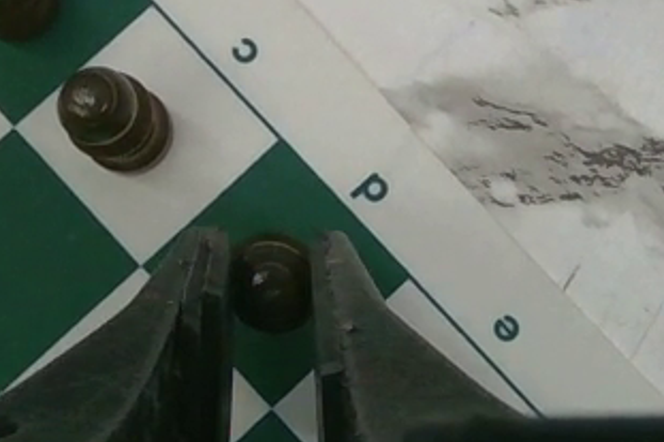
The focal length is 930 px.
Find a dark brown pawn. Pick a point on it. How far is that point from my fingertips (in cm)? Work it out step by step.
Where the fingertips would meet: at (273, 251), depth ≈ 14.9 cm
Dark brown pawn: at (109, 112), depth ≈ 14.4 cm
Forward = object depth - fingertip depth = 14.4 - 14.9 = -0.5 cm
Right of the fingertips ≈ -2.5 cm
Down from the fingertips ≈ -2.2 cm
Total distance = √(forward² + right² + down²) = √((-0.5)² + (-2.5)² + (-2.2)²) = 3.4 cm
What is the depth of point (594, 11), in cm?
19.0
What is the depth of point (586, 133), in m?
0.187
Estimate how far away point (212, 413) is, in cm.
11.5
